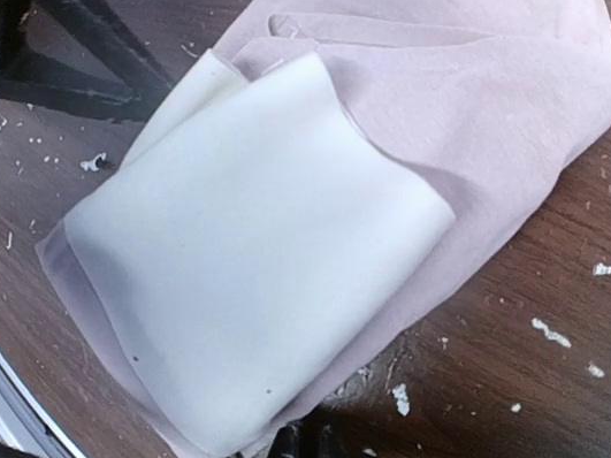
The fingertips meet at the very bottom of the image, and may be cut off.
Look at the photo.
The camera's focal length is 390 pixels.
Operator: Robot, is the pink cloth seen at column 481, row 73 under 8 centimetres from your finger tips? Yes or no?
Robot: No
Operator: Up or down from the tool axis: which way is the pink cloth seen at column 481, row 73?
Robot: Up
